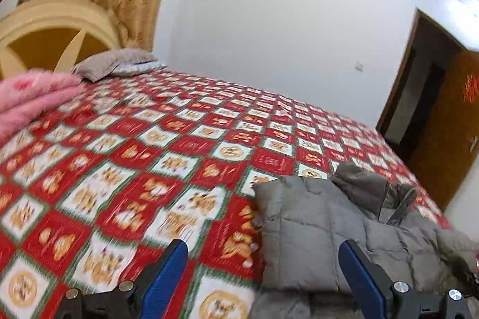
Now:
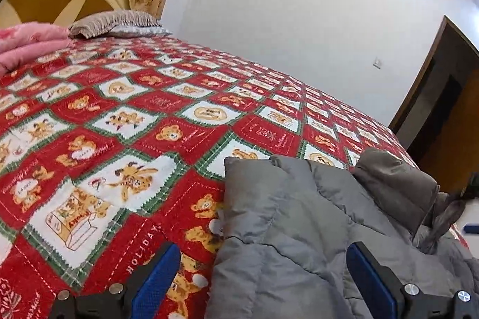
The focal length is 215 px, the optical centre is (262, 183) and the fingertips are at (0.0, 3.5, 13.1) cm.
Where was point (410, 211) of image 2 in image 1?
[372, 201]
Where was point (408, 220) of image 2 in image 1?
[372, 207]
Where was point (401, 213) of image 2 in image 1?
[367, 203]
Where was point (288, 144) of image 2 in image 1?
[286, 166]
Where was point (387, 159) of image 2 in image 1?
[353, 168]
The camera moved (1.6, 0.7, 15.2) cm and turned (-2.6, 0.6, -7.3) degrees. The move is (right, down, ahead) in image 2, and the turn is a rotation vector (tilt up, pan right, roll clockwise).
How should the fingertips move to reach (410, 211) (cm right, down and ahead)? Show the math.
Match in image 1: (372, 201)
Lens distortion: too large to triangulate
Depth by eye ≈ 21.8 cm
Right of the camera ≈ 18.3 cm
Down from the camera ≈ 3.5 cm
From the fingertips = (right, down, depth) - fingertips = (18.3, 3.5, 21.8) - (0.0, 3.5, 13.1) = (18.3, 0.0, 8.7) cm
If I closed now, would that point be between the fingertips? no
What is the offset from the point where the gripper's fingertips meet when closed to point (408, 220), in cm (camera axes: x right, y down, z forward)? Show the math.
Match in image 1: (372, 207)
Lens distortion: too large to triangulate
Depth by eye ≈ 22.0 cm
Right of the camera ≈ 18.2 cm
Down from the camera ≈ 4.6 cm
From the fingertips = (right, down, depth) - fingertips = (18.2, 4.6, 22.0) - (0.0, 3.5, 13.1) = (18.2, 1.1, 8.9) cm
If I closed now, would that point be between the fingertips? no
